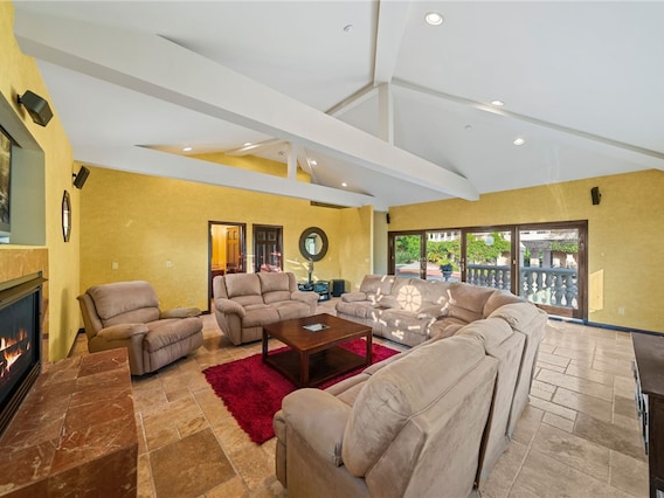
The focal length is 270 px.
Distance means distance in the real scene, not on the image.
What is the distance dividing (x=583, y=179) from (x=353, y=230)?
17.0 feet

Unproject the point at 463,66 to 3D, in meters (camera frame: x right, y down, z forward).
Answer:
(1.32, -1.82, 2.66)

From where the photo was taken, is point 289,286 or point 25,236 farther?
point 289,286

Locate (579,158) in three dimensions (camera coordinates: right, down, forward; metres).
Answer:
(4.15, -1.52, 4.38)

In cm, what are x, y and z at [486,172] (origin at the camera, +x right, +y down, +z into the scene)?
(315, -155, 538)

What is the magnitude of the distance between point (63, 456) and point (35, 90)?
253 centimetres

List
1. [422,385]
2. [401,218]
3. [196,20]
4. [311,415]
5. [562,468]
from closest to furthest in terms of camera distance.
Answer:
[422,385]
[311,415]
[562,468]
[196,20]
[401,218]

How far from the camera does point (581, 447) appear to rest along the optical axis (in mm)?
1879

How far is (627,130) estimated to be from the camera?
9.75ft

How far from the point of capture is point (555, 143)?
416 centimetres

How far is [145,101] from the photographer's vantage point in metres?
2.88

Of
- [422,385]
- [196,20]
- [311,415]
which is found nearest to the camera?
[422,385]

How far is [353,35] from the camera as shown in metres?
2.46

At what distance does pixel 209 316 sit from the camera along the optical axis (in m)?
5.83

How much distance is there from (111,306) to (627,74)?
5.67 m

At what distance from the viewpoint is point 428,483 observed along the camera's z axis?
1027mm

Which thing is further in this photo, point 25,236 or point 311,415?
point 25,236

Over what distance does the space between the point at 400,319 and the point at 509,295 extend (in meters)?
1.45

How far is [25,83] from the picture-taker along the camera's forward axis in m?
1.96

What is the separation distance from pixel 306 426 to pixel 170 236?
17.9 ft

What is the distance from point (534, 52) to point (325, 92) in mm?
2351

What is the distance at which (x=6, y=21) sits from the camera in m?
1.62

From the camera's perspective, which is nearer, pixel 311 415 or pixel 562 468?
pixel 311 415
